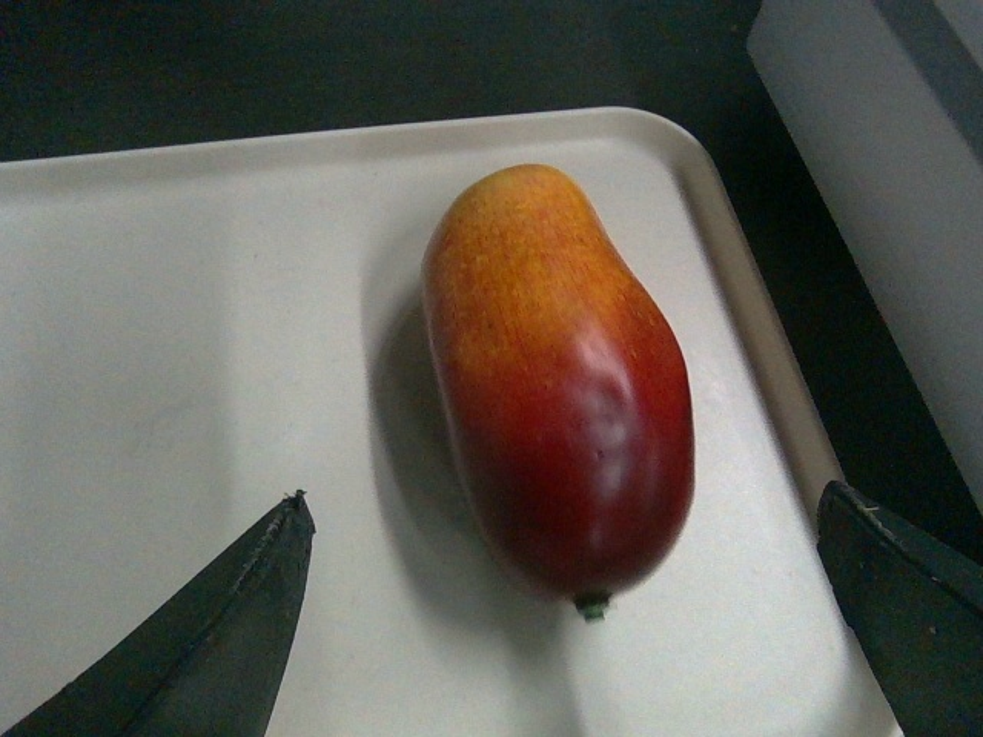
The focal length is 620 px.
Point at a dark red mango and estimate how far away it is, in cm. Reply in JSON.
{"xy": [556, 381], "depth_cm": 12.5}
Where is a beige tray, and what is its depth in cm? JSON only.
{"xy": [185, 338], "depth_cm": 18.7}
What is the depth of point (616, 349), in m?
0.130
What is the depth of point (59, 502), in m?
0.166
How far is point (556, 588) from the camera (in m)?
0.122
